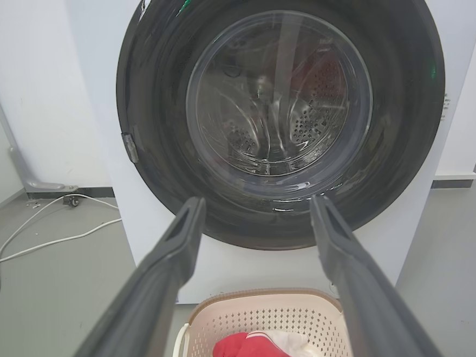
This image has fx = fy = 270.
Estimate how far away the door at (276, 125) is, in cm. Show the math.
True span ~ 49.0 cm
Opposite edges: (120, 125), (438, 125)
Span in pixels = 438 - 120 = 318 px
Distance = focal length * true span / span in pixels = 270 * 49.0 / 318 = 41.6 cm
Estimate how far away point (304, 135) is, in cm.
49.3
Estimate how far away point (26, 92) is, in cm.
94.3
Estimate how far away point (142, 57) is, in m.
0.36
